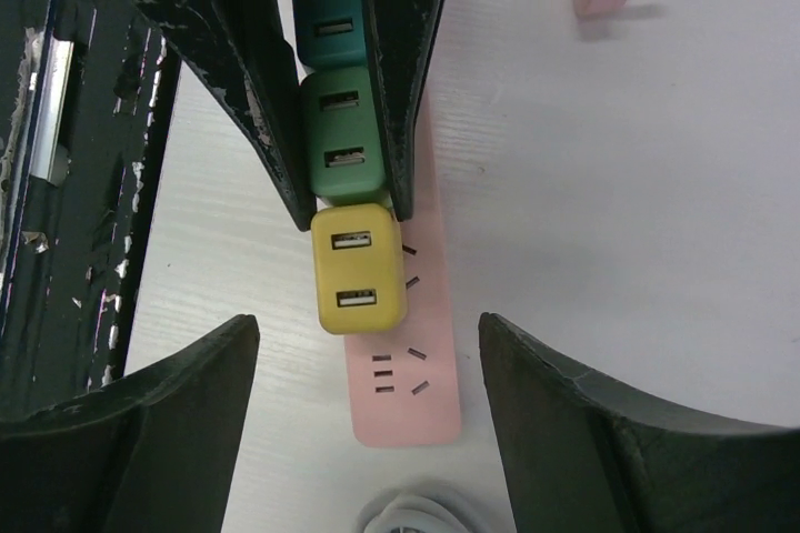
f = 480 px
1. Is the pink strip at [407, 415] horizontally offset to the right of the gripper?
yes
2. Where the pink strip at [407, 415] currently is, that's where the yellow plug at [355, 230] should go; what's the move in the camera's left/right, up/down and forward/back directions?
right: 20 mm / down: 72 mm / forward: 49 mm
